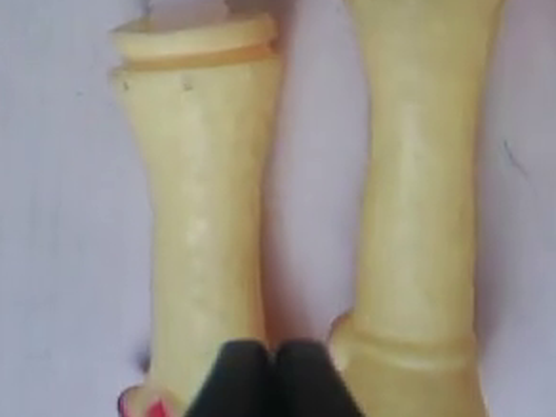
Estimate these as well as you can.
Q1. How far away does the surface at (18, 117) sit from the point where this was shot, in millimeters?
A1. 249 mm

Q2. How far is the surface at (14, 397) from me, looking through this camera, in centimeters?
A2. 26.9 cm

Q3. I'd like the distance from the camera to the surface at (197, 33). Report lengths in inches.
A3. 7.9 in

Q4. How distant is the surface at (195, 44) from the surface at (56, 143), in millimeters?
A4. 66 mm

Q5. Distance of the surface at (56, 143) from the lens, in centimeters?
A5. 24.9 cm

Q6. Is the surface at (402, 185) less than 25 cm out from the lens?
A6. yep

